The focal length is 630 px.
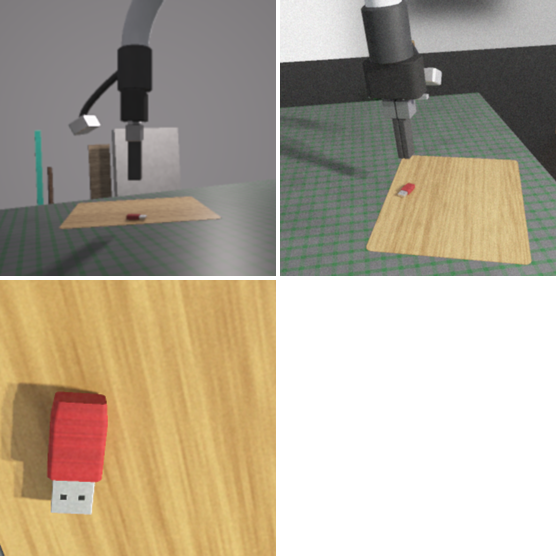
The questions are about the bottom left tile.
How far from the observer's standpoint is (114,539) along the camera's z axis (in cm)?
19.7

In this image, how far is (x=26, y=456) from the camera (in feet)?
0.595

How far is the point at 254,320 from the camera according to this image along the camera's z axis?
0.174 m

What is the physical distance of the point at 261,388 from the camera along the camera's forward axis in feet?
0.599

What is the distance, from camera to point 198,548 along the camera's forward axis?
20.3 centimetres
